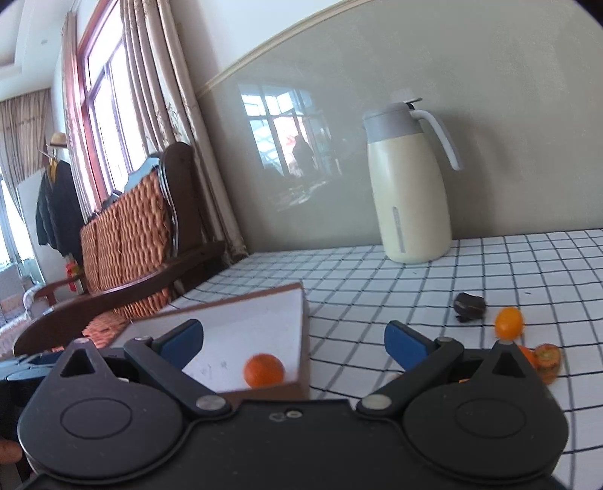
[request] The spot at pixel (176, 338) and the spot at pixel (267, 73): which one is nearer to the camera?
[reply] Should be the spot at pixel (176, 338).
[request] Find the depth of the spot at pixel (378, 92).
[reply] I'd say 49.8cm.
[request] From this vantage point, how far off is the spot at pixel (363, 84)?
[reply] 50.7cm.
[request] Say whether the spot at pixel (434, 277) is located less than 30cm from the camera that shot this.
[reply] nope
